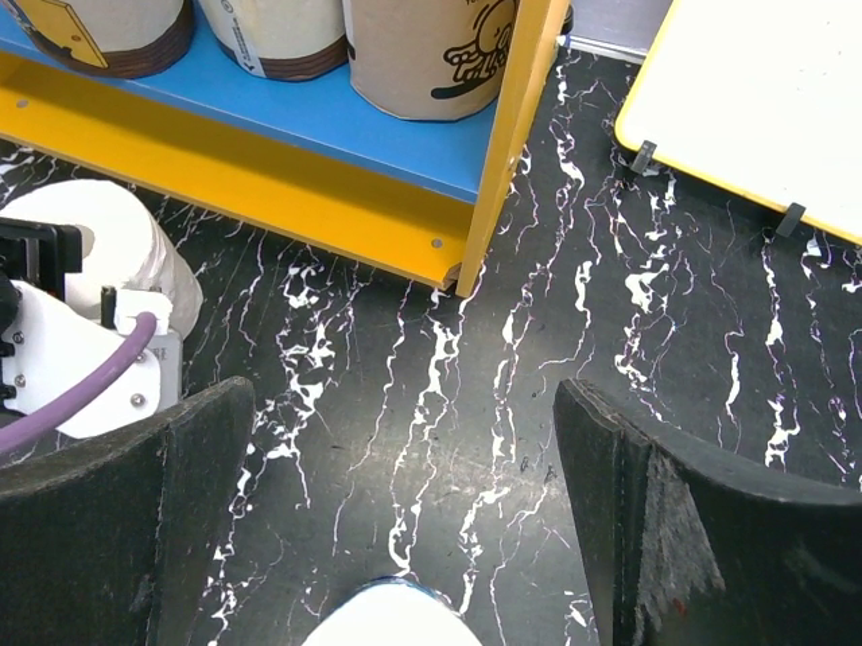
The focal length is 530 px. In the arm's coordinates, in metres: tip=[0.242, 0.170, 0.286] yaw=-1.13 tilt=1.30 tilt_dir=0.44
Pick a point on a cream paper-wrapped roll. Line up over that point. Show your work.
Cream paper-wrapped roll: at (127, 39)
Spot straight below the gripper: (409, 498)
Gap right in the image ≈ -0.173 m
Gap up in the image ≈ 0.247 m
Image right, in the arm's axes = (cos(yaw), sin(yaw)) = (cos(-1.13), sin(-1.13)) = (0.427, -0.904)
Image up, in the arm's axes = (-sin(yaw), cos(yaw)) = (0.904, 0.427)
Move = gap right × image right + gap up × image up = -0.173 × (0.427, -0.904) + 0.247 × (0.904, 0.427) = (0.149, 0.262) m
Target = tip + move = (0.242, 0.170) + (0.149, 0.262) = (0.391, 0.432) m
Length of the move = √(0.149² + 0.262²) = 0.301 m
Lined up before moving (within 0.02 m)? 0.301 ≥ 0.02, so no
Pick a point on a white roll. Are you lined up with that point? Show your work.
White roll: at (129, 255)
Spot straight below the gripper: (409, 498)
Gap right in the image ≈ -0.186 m
Gap up in the image ≈ 0.144 m
Image right, in the arm's axes = (cos(yaw), sin(yaw)) = (cos(-1.13), sin(-1.13)) = (0.427, -0.904)
Image up, in the arm's axes = (-sin(yaw), cos(yaw)) = (0.904, 0.427)
Move = gap right × image right + gap up × image up = -0.186 × (0.427, -0.904) + 0.144 × (0.904, 0.427) = (0.051, 0.230) m
Target = tip + move = (0.242, 0.170) + (0.051, 0.230) = (0.293, 0.400) m
Length of the move = √(0.051² + 0.230²) = 0.236 m
Lined up (within 0.02 m)? 0.236 ≥ 0.02, so no
